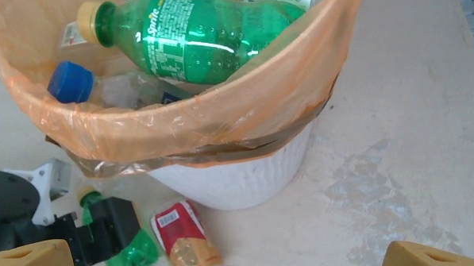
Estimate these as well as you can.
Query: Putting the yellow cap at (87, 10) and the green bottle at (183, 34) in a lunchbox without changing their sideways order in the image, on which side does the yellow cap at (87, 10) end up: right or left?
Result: left
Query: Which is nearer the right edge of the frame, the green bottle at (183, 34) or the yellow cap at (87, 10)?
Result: the green bottle
